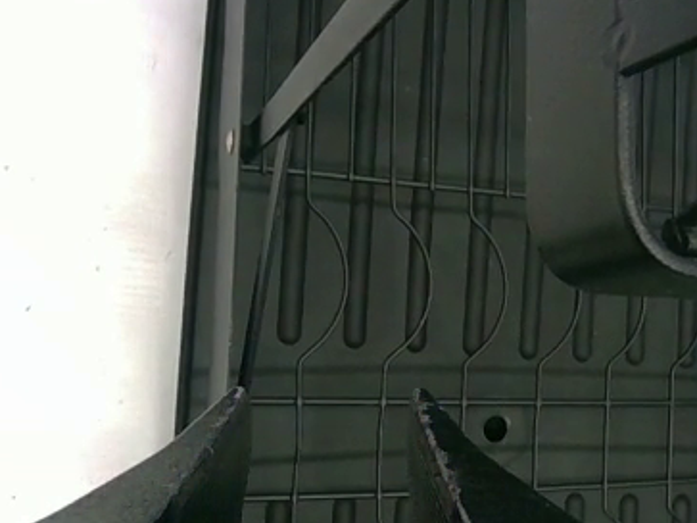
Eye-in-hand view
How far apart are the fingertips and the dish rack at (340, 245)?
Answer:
About 19.0 centimeters
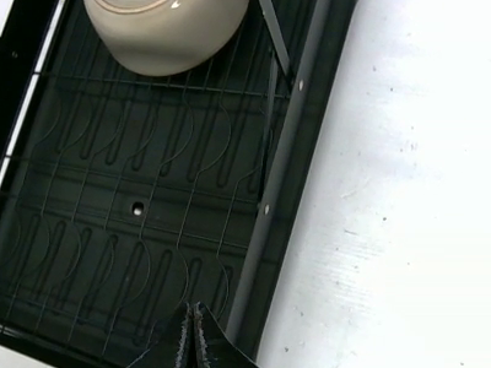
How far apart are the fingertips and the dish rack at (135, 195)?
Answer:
About 31.7 centimeters
